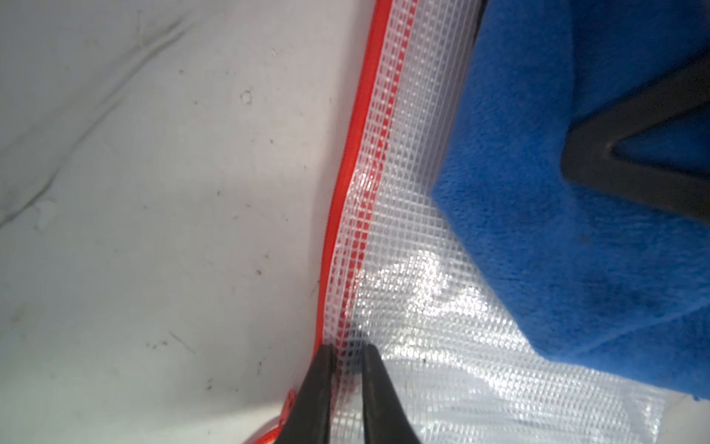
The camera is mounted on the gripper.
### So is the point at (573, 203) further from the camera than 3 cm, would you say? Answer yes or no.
yes

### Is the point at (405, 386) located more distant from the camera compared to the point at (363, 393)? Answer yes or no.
yes

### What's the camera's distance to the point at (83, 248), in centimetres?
about 8.6 cm

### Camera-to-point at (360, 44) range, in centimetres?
about 8.8 cm

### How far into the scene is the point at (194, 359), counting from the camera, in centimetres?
about 9.5 cm

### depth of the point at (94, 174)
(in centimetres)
about 8.3 cm

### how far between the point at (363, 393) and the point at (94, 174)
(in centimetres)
about 11.2 cm

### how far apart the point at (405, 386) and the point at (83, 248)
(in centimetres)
about 12.7 cm

